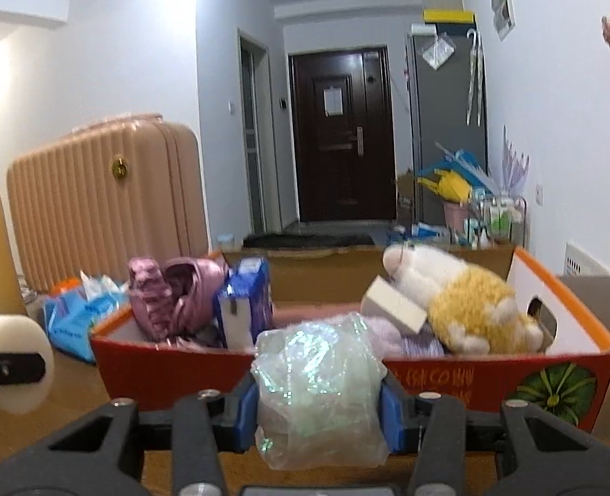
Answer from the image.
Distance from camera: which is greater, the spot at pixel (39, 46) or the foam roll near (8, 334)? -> It would be the spot at pixel (39, 46).
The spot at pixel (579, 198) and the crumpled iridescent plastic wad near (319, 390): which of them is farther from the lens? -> I'd go with the spot at pixel (579, 198).
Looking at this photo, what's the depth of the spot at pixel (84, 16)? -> Depth: 2.66 m.
